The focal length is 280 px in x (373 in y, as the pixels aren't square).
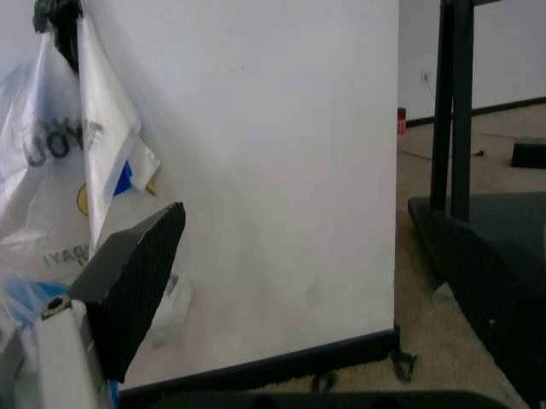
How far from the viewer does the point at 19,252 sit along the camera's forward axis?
394 mm

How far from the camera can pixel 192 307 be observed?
530 millimetres

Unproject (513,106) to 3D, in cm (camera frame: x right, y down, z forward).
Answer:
(221.4, -68.0, 247.1)

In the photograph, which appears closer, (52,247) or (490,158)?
(52,247)

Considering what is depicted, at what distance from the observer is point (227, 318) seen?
54.2 cm

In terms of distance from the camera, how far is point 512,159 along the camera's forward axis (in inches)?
58.28

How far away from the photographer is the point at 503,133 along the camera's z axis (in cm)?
193.0

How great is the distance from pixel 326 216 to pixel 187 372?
0.368 m

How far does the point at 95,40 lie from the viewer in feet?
1.253

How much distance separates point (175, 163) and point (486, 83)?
9.672 feet

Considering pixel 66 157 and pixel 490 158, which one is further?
pixel 490 158

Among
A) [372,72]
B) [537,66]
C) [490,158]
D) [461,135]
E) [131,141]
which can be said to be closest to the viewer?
[131,141]

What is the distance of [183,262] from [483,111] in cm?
294.6

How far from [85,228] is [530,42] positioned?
3.436 metres

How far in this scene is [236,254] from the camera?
0.515 meters

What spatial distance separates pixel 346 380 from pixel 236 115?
1.493 feet

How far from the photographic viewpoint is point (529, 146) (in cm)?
141.5

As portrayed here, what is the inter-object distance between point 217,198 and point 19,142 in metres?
0.286

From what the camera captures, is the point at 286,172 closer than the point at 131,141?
No

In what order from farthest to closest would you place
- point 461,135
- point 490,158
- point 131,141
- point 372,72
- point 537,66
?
point 537,66 > point 490,158 > point 461,135 > point 372,72 > point 131,141

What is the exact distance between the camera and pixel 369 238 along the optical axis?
0.535 meters

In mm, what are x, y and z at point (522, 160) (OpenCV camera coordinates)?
(1339, -180, 1438)

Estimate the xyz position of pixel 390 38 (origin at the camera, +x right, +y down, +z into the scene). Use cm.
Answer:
(20.3, -21.1, 46.0)
